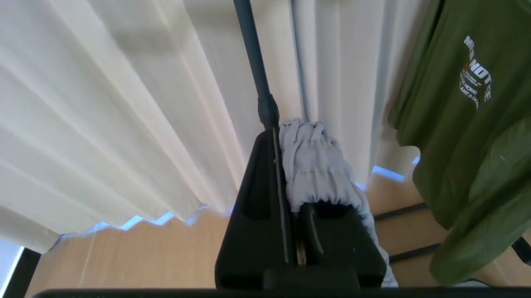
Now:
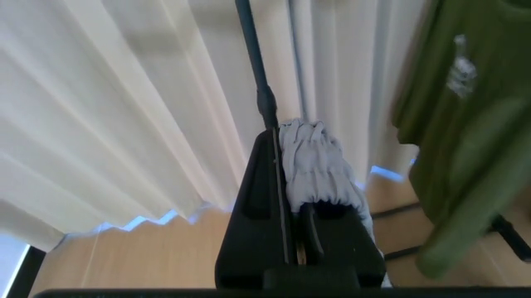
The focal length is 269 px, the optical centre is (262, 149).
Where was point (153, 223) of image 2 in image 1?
[150, 223]
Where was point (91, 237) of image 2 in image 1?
[88, 238]
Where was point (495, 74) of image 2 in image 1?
[514, 81]
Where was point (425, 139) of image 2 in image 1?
[431, 141]
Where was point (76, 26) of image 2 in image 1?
[61, 25]
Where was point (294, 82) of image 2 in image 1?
[296, 83]
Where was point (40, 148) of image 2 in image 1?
[29, 151]
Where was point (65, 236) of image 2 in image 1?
[60, 237]
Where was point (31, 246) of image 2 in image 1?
[26, 248]
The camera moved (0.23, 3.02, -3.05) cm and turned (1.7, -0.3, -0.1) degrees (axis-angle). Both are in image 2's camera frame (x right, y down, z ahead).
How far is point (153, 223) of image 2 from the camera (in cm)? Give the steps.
In image 1: (150, 223)
Lens distortion: small
Without the rotation = (150, 223) rotated by (-1.7, 0.3, 0.1) degrees = (151, 231)
Shift in y = 231 - 223 = 8 px, too small to triangulate
Depth by eye ≈ 129.2 cm
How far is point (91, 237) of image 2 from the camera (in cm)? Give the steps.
In image 1: (88, 238)
Lens distortion: small
Without the rotation = (88, 238) rotated by (-1.7, 0.3, 0.1) degrees = (88, 246)
Shift in y = 246 - 237 = 9 px, too small to triangulate
Depth by eye ≈ 132.0 cm
